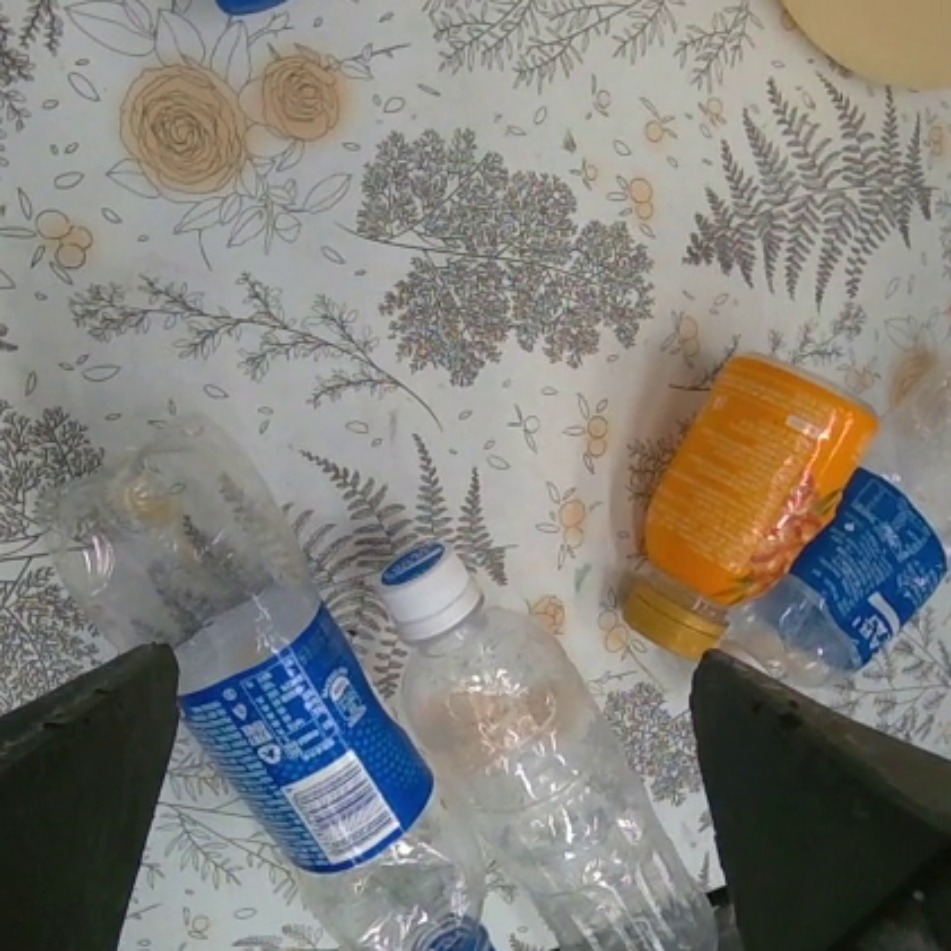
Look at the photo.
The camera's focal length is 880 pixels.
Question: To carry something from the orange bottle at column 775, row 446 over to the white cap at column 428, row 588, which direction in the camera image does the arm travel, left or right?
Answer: left

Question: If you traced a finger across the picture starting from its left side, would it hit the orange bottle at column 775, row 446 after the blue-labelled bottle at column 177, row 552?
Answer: yes

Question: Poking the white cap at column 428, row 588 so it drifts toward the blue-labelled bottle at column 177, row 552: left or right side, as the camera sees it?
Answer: right

